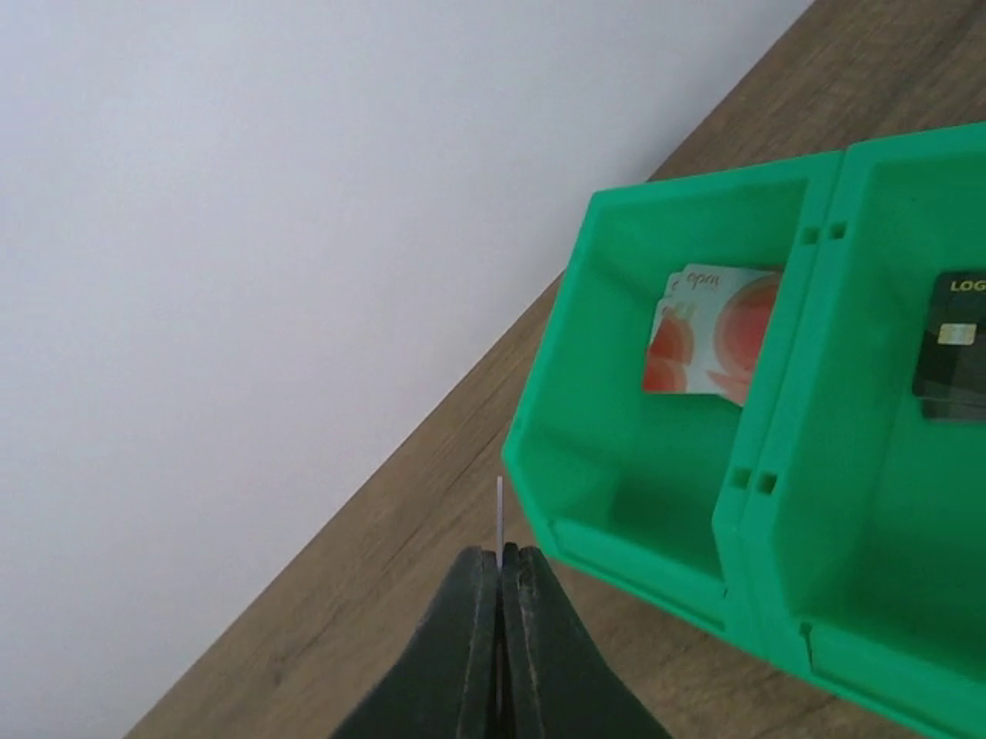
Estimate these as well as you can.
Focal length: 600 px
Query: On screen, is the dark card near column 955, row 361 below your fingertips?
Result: no
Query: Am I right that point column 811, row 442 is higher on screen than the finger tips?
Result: yes
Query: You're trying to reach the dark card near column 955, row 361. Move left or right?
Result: right
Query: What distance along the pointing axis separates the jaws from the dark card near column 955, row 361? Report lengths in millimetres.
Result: 138 millimetres
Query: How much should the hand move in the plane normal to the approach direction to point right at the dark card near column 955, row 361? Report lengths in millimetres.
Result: right by 175 millimetres, then down by 22 millimetres
